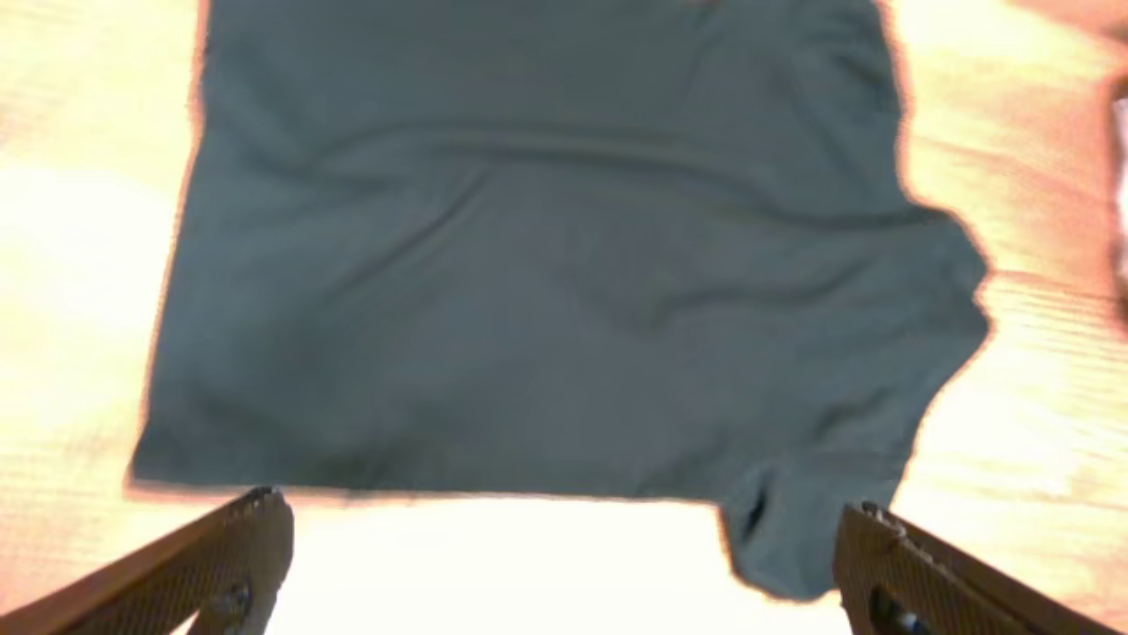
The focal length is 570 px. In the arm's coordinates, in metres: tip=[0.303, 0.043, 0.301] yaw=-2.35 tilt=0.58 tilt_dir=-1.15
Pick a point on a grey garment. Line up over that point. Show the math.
Grey garment: pixel (566, 270)
Where the gripper would land: (460, 401)
Gap right in the picture: about 0.075 m
Gap up in the picture: about 0.095 m
Picture right, in the arm's axes = (cos(yaw), sin(yaw)) = (cos(-2.35), sin(-2.35)) = (-0.703, -0.711)
Picture up, in the arm's axes = (-sin(yaw), cos(yaw)) = (0.711, -0.703)
Move = gap right * picture right + gap up * picture up = 0.075 * (-0.703, -0.711) + 0.095 * (0.711, -0.703) = (0.015, -0.120) m
Goal = tip + move = (0.303, 0.043) + (0.015, -0.120) = (0.318, -0.077) m
Length of the move = sqrt(0.015^2 + (-0.120)^2) = 0.121 m
Lined up before moving (within 0.02 m)? 0.121 >= 0.02, so no
